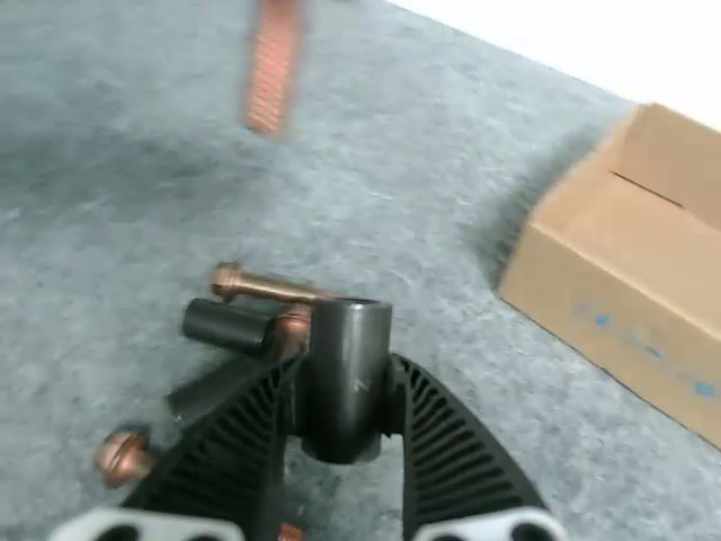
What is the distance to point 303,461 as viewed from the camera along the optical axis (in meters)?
0.186

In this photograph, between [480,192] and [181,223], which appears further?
[480,192]

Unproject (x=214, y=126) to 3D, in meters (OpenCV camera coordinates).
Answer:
(-0.098, -0.089, 0.315)

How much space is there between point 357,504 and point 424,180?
0.624 ft

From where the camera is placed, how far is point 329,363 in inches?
4.48

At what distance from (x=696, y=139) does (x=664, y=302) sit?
151 mm

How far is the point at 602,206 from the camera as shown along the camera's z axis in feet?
1.015

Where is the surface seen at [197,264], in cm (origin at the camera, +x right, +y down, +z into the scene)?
(-8.3, -0.3, 24.0)

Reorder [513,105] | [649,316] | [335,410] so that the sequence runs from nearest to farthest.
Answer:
[335,410] < [649,316] < [513,105]

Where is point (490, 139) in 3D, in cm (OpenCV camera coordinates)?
(8.0, -9.0, 34.8)

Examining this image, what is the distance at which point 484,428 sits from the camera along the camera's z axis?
0.096 m

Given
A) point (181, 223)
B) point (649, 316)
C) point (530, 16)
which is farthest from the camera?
point (530, 16)

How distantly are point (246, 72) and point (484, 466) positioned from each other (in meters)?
0.345

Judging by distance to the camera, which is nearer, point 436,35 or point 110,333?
point 110,333

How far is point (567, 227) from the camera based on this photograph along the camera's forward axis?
292 millimetres

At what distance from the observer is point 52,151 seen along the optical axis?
0.915 feet

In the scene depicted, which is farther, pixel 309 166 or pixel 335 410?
pixel 309 166

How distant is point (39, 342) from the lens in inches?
8.01

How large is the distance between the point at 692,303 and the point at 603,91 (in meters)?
0.225

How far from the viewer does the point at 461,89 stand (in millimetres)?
389

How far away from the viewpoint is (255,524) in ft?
0.256

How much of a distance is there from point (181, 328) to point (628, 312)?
184mm

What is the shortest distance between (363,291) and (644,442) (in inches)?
5.30
